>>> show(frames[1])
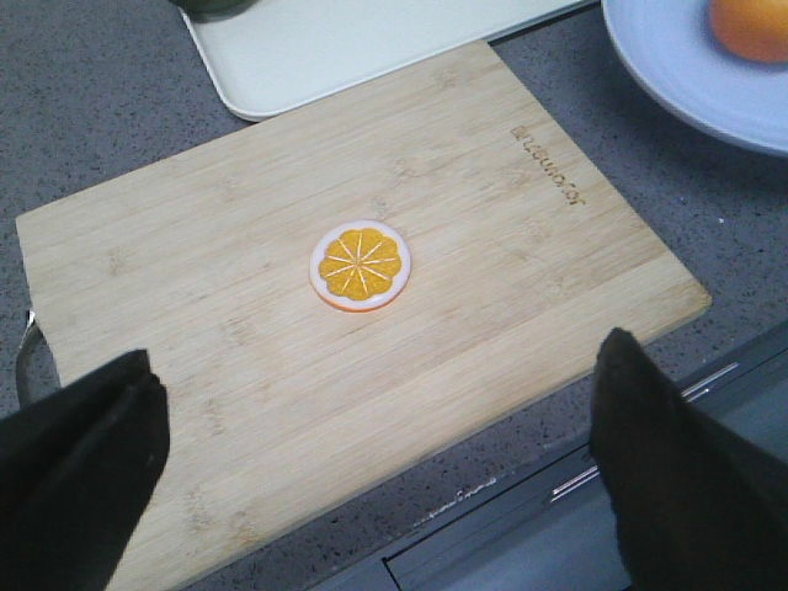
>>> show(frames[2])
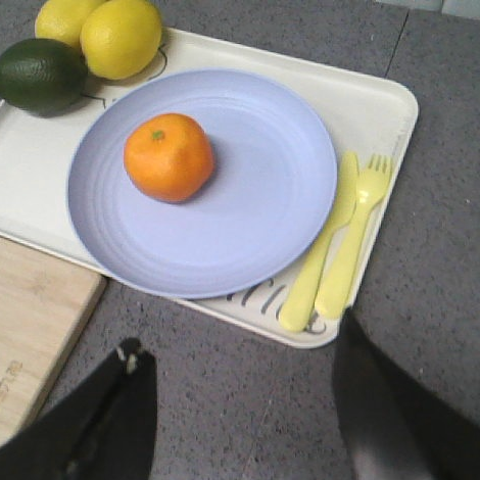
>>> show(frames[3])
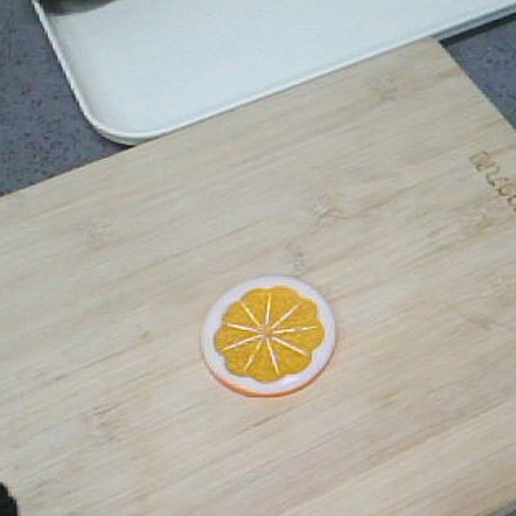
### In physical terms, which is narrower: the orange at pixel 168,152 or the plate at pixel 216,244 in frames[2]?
The orange.

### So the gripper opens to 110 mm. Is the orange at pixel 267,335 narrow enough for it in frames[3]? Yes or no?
Yes.

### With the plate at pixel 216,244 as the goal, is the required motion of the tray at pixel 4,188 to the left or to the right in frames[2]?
Right.

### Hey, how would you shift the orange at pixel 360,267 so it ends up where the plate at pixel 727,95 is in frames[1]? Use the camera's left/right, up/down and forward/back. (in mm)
Right by 229 mm / up by 109 mm / forward by 48 mm.

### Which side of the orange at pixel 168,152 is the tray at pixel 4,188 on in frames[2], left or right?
Left.

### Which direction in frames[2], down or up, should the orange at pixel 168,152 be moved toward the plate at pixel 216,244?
Down.

